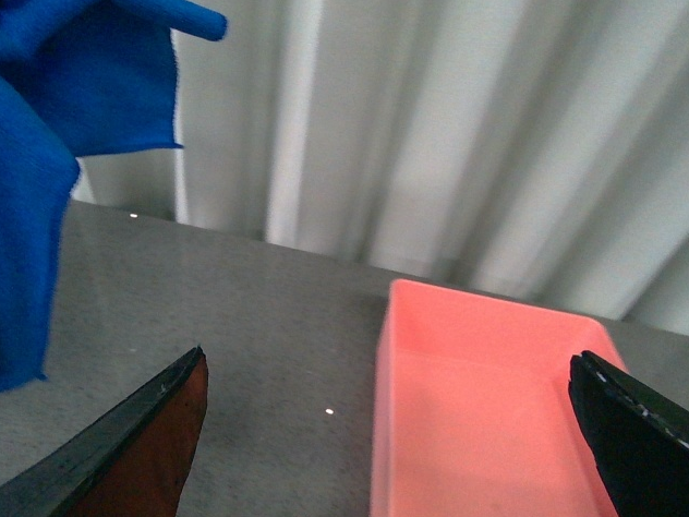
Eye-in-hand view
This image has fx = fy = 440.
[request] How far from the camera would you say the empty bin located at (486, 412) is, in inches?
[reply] 19.6 inches
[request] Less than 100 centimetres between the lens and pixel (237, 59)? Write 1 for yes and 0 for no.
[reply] 1
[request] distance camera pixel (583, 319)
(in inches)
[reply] 19.6 inches
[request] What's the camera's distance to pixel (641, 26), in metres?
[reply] 0.449 metres
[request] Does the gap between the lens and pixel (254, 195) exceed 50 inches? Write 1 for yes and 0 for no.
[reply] 0
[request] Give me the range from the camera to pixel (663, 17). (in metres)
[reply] 0.439 metres
